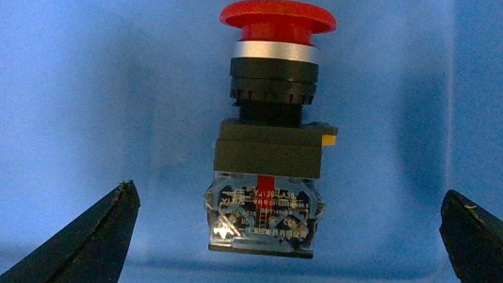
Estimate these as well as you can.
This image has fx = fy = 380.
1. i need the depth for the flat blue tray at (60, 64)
About 14.6cm.
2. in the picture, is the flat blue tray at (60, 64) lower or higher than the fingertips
Higher.
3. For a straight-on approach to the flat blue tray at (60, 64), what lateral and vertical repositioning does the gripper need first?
Left: 8.2cm, up: 1.1cm.
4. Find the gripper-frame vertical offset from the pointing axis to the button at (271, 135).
Up: 0.5cm.
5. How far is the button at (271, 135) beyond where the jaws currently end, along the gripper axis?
About 1.7cm.
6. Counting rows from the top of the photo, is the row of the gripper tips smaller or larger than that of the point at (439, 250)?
Smaller.
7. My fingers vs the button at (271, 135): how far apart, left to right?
Left: 0.2cm.
